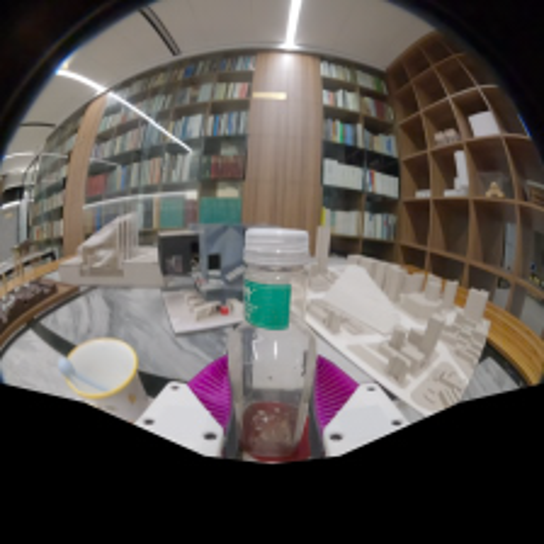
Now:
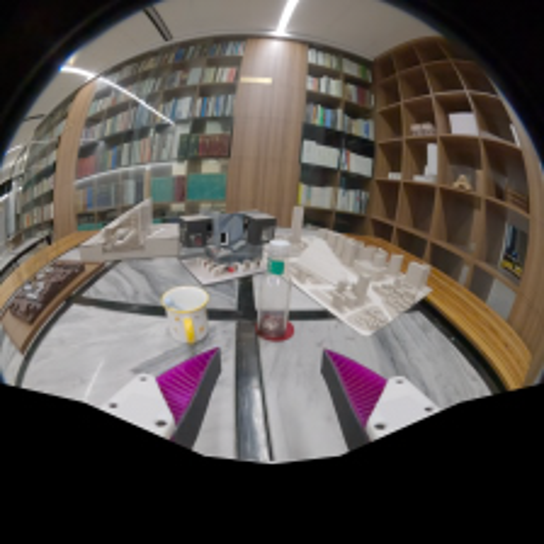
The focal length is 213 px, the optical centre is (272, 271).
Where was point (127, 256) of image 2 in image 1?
[104, 282]
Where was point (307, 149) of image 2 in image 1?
[328, 169]
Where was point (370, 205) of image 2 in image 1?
[399, 229]
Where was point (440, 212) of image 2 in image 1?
[476, 229]
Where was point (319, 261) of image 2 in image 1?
[358, 296]
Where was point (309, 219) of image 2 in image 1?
[335, 249]
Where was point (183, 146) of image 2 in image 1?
[194, 167]
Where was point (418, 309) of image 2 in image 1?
[489, 355]
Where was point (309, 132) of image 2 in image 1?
[329, 150]
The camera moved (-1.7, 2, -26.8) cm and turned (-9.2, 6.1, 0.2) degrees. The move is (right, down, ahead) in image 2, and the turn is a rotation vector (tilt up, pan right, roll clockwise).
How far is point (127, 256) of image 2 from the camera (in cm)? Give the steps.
Same point in image 1: (104, 282)
Lens distortion: too large to triangulate
Estimated depth ≈ 78.4 cm
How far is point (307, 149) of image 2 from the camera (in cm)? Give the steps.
Same point in image 1: (328, 169)
Lens distortion: too large to triangulate
Estimated depth ≈ 203.2 cm
